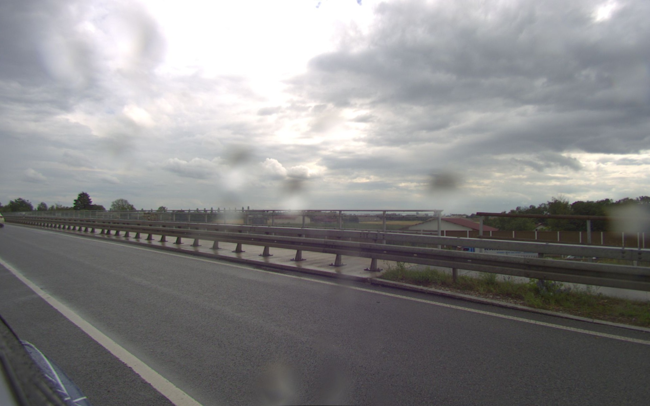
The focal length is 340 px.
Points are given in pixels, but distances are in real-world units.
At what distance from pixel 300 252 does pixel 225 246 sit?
15.8ft

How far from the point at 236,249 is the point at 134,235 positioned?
10862 millimetres

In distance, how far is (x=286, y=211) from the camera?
1386 cm

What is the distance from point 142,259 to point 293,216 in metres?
5.60

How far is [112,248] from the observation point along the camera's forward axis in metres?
13.1

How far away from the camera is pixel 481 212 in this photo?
29.3 ft

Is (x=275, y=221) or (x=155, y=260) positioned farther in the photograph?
(x=275, y=221)

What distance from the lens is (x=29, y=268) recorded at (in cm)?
846

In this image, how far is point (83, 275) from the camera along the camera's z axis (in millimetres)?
7628

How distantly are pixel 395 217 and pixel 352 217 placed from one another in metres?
1.67

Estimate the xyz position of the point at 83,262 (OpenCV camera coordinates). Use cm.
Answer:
(-662, 166, 947)

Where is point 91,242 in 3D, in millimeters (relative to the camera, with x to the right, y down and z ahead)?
(-10438, 1826, 15461)

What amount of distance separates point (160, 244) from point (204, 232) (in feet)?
11.0

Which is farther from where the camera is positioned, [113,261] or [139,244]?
[139,244]

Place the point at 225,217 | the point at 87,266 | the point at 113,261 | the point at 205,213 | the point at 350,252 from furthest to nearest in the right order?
the point at 205,213 → the point at 225,217 → the point at 113,261 → the point at 87,266 → the point at 350,252

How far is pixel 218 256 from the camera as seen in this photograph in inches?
390

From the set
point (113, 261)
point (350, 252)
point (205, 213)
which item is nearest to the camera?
point (350, 252)

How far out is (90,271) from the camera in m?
7.94

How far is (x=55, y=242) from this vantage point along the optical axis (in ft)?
51.7

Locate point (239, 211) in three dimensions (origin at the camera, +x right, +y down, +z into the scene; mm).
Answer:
(-3810, 442, 15930)

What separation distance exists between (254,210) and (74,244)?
7.84 m

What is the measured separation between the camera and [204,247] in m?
12.5

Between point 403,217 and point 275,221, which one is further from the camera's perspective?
point 275,221
